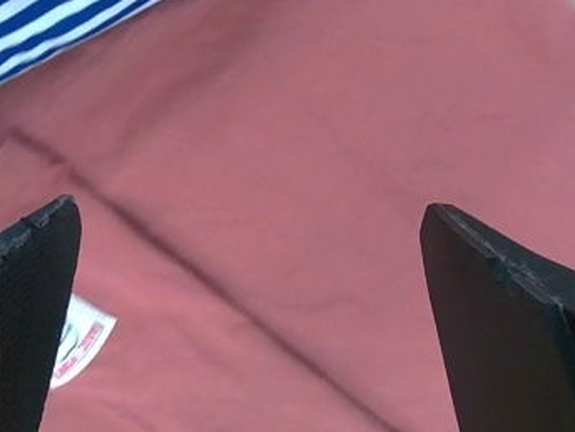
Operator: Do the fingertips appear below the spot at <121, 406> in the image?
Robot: no
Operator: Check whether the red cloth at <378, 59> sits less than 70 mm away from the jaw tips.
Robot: no
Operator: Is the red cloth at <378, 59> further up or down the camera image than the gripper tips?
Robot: up
